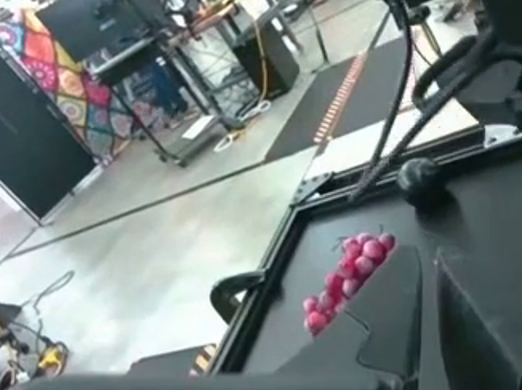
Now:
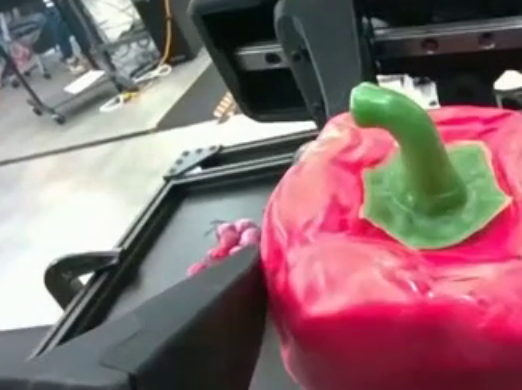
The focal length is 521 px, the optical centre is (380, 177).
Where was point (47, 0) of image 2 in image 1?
[159, 60]
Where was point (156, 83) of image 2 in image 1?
[259, 119]
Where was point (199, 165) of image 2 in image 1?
[317, 191]
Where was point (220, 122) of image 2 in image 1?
[321, 147]
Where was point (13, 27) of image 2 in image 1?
[135, 88]
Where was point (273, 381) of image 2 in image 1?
hidden
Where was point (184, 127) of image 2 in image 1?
[290, 155]
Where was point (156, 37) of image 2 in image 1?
[253, 76]
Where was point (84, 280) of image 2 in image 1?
[239, 297]
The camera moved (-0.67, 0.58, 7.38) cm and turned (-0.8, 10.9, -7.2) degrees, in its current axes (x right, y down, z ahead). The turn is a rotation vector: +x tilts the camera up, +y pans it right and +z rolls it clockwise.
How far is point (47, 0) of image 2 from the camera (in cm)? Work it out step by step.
In image 1: (159, 60)
Lens distortion: small
With the camera's turn undone = (159, 60) rotated by (0.8, -10.9, 7.2) degrees = (49, 3)
Shift in y = 3 - 0 = 3 px, too small to triangulate
Depth ~ 383.0 cm
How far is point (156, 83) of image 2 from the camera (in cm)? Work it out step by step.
In image 1: (259, 119)
Lens distortion: small
With the camera's turn undone = (259, 119) rotated by (0.8, -10.9, 7.2) degrees = (158, 85)
Shift in x = 158 - 156 = 2 px, too small to triangulate
Depth ~ 380.8 cm
